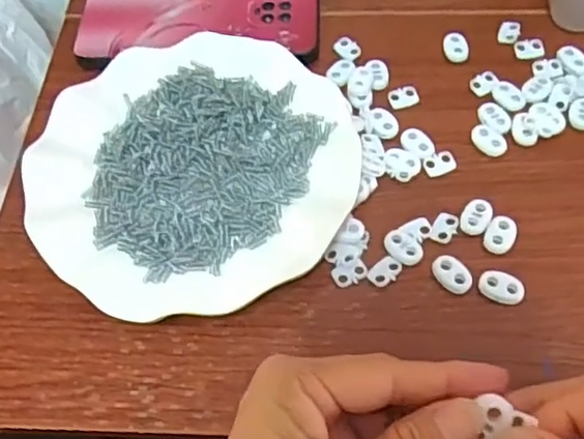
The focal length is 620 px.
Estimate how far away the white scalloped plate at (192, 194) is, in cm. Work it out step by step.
Edge pixels: (21, 177), (360, 177)
Real size ≈ 19.9 cm
Size in the image = 360 − 21 = 339 px
Distance = focal length × real size / size in the image = 620 × 19.9 / 339 = 36.4 cm
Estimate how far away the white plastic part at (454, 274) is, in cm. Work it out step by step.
Edge pixels: (436, 258), (468, 290)
Real size ≈ 2.4 cm
Size in the image = √((468 − 436)² + (290 − 258)²) = 45 px
Distance = focal length × real size / size in the image = 620 × 2.4 / 45 = 33.1 cm
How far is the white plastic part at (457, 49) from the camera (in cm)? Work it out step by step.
Edge pixels: (455, 32), (455, 63)
Real size ≈ 2.1 cm
Size in the image = 63 − 32 = 31 px
Distance = focal length × real size / size in the image = 620 × 2.1 / 31 = 42.0 cm
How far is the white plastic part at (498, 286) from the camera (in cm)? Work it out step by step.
Edge pixels: (478, 280), (524, 295)
Real size ≈ 2.5 cm
Size in the image = √((524 − 478)² + (295 − 280)²) = 48 px
Distance = focal length × real size / size in the image = 620 × 2.5 / 48 = 32.3 cm
